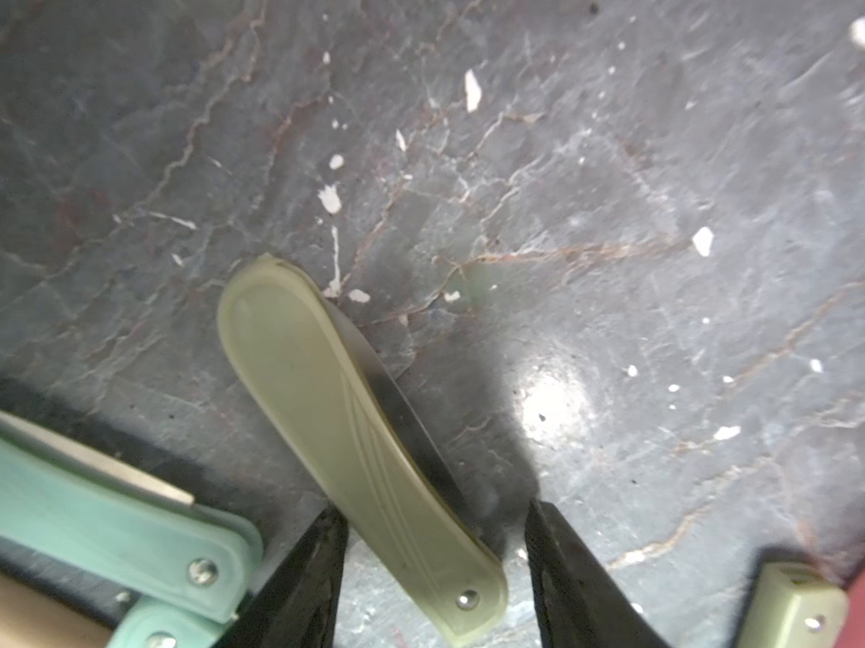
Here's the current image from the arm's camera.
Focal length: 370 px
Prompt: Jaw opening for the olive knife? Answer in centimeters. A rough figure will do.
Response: About 3 cm

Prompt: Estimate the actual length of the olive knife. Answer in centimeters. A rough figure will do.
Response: About 10 cm

